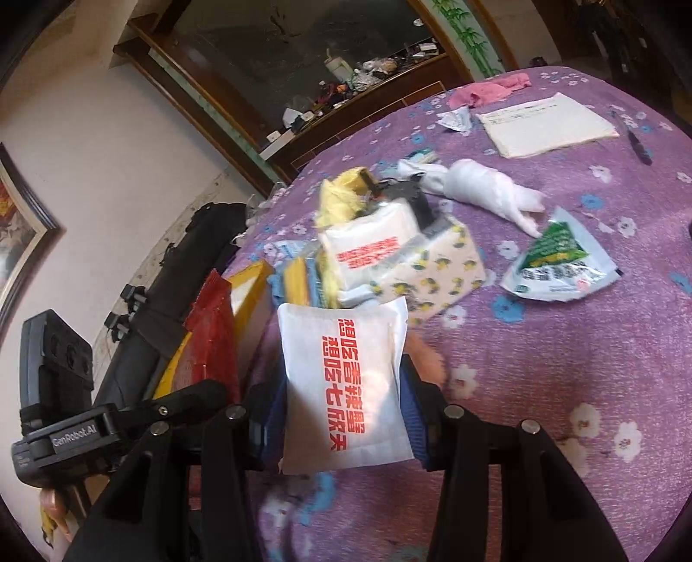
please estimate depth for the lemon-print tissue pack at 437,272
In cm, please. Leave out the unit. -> 16.3
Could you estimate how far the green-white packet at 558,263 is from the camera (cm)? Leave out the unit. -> 12.3
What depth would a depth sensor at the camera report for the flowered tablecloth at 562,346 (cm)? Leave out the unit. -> 11.1
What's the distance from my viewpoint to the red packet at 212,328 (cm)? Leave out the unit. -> 16.5
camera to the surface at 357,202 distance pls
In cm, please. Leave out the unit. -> 25.0
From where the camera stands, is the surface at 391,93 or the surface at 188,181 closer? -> surface at 391,93
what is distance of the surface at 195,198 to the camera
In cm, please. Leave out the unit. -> 156.4
